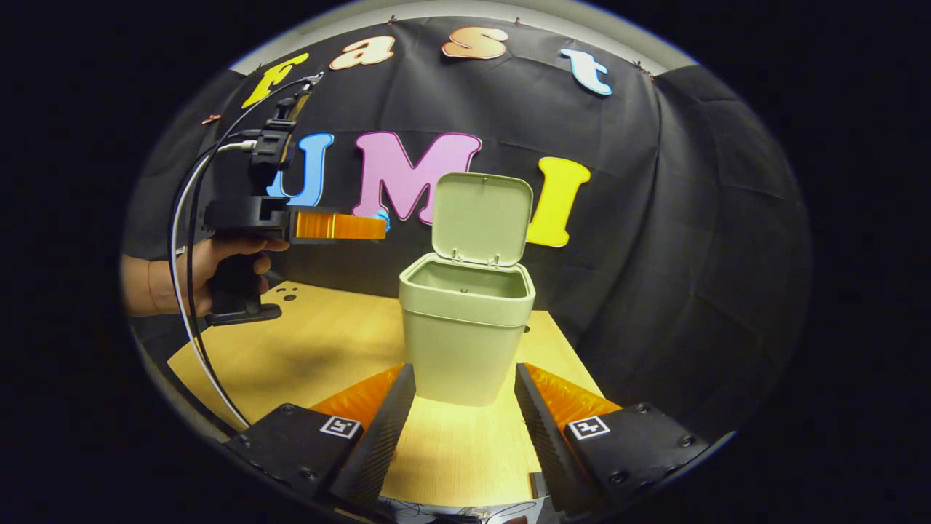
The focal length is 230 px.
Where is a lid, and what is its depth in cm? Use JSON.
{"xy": [483, 202], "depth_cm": 43.7}
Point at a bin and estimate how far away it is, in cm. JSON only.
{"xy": [480, 268], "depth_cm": 48.3}
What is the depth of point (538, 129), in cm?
50.2
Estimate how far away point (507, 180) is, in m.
0.409
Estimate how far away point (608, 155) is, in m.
0.522
